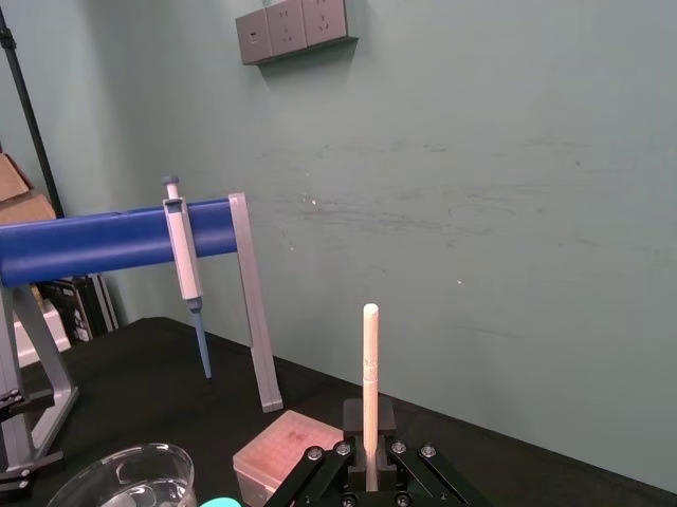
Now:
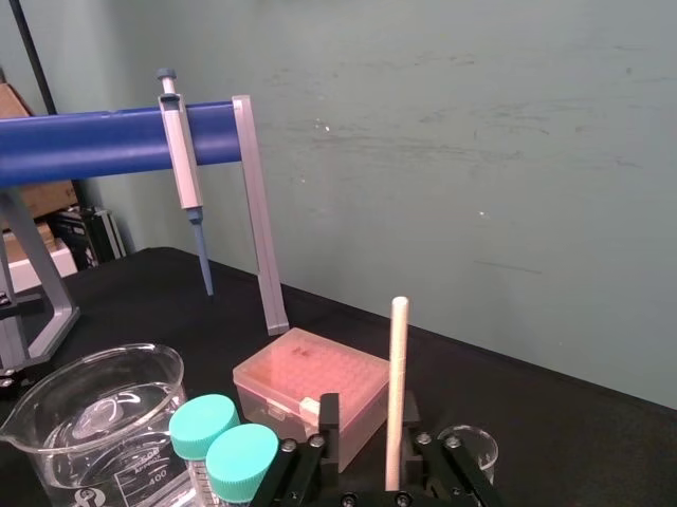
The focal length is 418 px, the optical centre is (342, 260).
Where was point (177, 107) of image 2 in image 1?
[179, 209]
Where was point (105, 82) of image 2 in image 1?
[101, 153]
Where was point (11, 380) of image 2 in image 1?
[26, 481]
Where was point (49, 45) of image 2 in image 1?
[48, 119]
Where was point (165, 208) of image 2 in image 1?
[157, 273]
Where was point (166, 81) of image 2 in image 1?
[170, 187]
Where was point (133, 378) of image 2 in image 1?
[147, 474]
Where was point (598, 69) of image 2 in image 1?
[551, 160]
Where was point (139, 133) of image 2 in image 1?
[143, 231]
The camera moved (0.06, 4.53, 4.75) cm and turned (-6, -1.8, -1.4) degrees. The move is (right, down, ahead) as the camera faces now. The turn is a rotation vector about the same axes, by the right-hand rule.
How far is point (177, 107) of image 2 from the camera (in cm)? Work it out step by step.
In image 1: (179, 209)
Lens distortion: small
Without the rotation = (179, 209) rotated by (6, 1.8, 1.4) degrees = (193, 161)
Disparity in y = 161 − 107 = 54 px
Pixels from centre = 161 − 260 = -99 px
Depth = (focal length × move down − pixels from centre × move ahead) ÷ disparity = (418 × 4.53 − (-99) × 4.75) ÷ 54 = (1893.54 − (-470.25)) ÷ 54 = 2363.79 ÷ 54 = 43.8 cm
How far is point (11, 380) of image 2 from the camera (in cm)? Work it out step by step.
In image 1: (26, 481)
Lens distortion: small
Without the rotation = (26, 481) rotated by (6, 1.8, 1.4) degrees = (56, 417)
Disparity in x = 56 − 11 = 45 px
Pixels from centre = 56 − 342 = -286 px
Depth = (focal length × move right − pixels from centre × move ahead) ÷ disparity = (418 × 0.06 − (-286) × 4.75) ÷ 45 = (25.08 − (-1358.5)) ÷ 45 = 1383.58 ÷ 45 = 30.7 cm
